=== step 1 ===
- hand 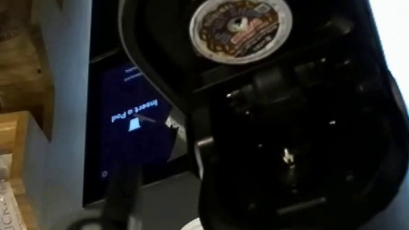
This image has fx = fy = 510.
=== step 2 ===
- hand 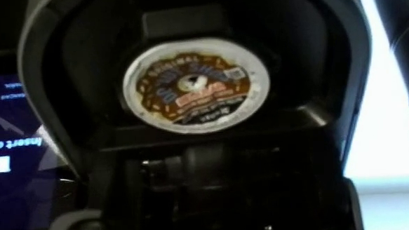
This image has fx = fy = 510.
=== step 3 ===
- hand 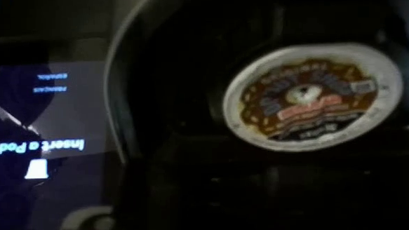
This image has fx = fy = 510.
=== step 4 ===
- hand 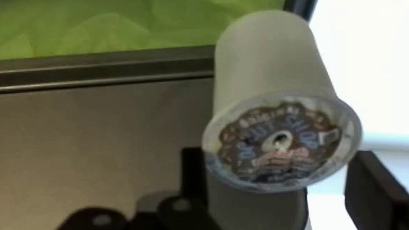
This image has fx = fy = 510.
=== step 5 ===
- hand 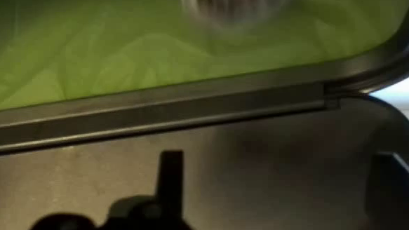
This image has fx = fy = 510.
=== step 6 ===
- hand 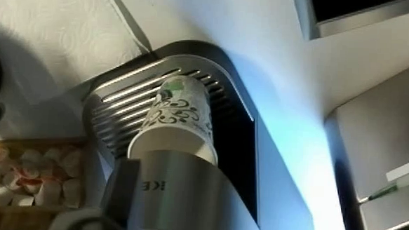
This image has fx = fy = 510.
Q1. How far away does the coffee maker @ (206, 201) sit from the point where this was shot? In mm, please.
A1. 400 millimetres

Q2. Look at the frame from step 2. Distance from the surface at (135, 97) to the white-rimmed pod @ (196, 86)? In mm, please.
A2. 22 millimetres

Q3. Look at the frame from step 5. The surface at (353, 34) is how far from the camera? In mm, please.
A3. 215 millimetres

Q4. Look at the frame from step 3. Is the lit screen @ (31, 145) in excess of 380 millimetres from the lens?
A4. No

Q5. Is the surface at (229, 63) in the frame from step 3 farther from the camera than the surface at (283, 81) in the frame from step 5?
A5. No

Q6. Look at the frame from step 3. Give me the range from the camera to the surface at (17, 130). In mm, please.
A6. 220 millimetres

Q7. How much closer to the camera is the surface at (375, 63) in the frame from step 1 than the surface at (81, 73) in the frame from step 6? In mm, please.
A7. 343 millimetres

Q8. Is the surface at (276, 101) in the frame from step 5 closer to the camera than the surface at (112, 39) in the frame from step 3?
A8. No

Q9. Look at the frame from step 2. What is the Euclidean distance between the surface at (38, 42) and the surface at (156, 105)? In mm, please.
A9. 49 millimetres

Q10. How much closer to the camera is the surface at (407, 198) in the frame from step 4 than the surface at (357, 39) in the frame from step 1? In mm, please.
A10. 138 millimetres

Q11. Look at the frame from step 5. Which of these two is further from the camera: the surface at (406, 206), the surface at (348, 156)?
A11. The surface at (348, 156)

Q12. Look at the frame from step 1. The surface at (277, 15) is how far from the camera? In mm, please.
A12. 253 millimetres

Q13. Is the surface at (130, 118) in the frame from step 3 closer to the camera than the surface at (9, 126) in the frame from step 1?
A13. Yes

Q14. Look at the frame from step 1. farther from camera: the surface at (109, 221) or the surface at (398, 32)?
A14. The surface at (398, 32)

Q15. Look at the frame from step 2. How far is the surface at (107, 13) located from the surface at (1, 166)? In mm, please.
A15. 122 millimetres

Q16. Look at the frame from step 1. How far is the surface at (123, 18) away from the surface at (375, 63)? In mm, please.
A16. 132 millimetres

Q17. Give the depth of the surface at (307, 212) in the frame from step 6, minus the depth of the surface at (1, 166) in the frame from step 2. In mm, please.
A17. 462 millimetres

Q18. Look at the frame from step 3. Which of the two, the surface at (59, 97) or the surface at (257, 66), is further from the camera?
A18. The surface at (59, 97)

